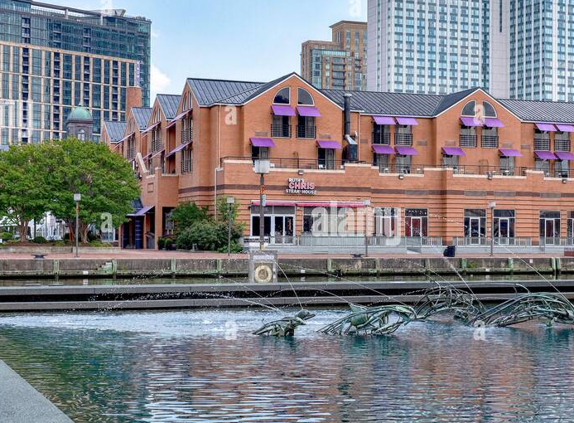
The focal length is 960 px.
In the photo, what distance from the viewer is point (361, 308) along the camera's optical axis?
21056 millimetres

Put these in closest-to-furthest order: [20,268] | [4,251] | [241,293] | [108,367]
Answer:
[108,367] → [241,293] → [20,268] → [4,251]

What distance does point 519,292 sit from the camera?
32.6 metres

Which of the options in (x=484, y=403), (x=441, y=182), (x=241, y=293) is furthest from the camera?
(x=441, y=182)

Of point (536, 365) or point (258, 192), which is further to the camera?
point (258, 192)

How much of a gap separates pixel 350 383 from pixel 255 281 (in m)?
19.2

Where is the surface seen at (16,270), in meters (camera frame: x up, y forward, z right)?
(-2.73, 44.83, -12.31)

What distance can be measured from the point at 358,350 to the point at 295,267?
28550mm

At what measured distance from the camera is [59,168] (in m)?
71.6

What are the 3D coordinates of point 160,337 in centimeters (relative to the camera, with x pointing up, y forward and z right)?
(-260, 1996, -261)

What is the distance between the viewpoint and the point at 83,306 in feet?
86.3

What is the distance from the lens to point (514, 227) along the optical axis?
78448 millimetres

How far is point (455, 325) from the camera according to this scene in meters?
22.9

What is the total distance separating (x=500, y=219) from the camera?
256 feet

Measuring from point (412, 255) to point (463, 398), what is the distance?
174 feet

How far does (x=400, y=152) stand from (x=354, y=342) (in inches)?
2356

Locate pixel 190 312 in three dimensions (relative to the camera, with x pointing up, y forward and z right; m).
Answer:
(-2.70, 25.90, -2.59)

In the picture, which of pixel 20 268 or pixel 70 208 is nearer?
pixel 20 268

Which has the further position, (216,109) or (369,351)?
(216,109)

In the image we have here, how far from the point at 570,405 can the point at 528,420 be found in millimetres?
1236

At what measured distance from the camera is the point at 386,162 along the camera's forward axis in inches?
3095

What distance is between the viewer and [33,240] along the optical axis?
7756 centimetres

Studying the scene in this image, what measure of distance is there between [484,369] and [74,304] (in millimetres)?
14256
